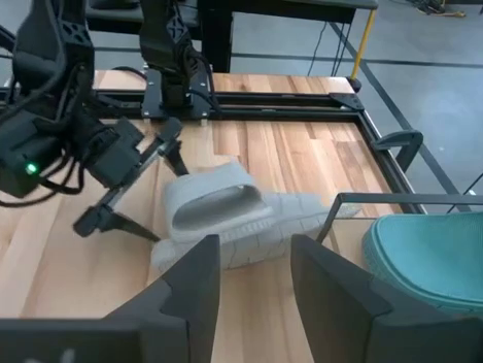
* **fingertip centering move for the teal slide:** 18.4 centimeters right / 9.1 centimeters down
* **end effector advance needed to reach the teal slide:** 13.0 centimeters
